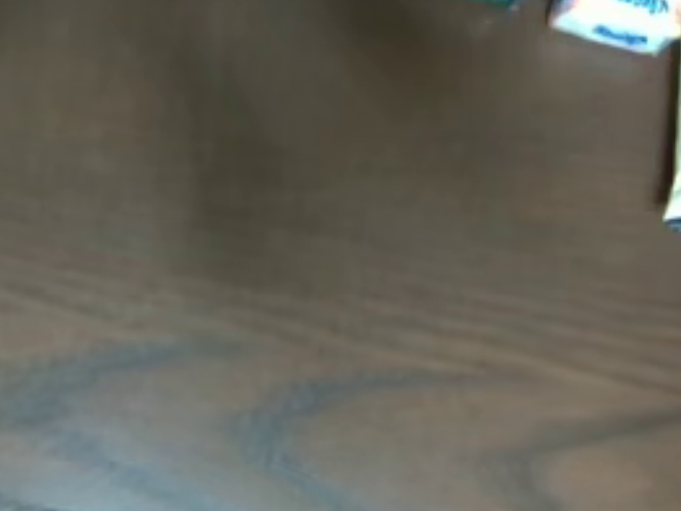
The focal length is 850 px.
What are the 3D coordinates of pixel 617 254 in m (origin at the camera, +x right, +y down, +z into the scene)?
(0.122, 0.000, 0.377)

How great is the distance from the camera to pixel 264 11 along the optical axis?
14.63 inches

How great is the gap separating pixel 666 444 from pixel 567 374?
2.10 inches

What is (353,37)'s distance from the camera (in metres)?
0.375

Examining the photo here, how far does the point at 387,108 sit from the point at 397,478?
158 millimetres

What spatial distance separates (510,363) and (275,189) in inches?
4.92

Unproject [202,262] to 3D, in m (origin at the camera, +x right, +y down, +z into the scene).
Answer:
(-0.058, 0.003, 0.352)

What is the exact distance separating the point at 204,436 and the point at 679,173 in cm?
22.9

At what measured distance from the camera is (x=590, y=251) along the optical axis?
1.233ft

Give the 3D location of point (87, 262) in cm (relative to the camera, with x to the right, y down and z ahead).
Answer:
(-10.4, 0.3, 34.6)

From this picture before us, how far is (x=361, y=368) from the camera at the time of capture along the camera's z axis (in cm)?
35.5

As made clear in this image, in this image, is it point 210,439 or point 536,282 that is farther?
point 536,282

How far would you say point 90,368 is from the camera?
340 mm

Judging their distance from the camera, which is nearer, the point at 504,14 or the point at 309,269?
the point at 309,269

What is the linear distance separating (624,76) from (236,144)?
7.09 inches

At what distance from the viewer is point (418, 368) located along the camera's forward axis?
1.175ft

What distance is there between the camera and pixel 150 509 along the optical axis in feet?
1.101

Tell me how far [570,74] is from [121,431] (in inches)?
9.85

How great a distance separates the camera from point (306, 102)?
368 millimetres

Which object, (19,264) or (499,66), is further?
(499,66)

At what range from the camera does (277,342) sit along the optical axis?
35.2 centimetres
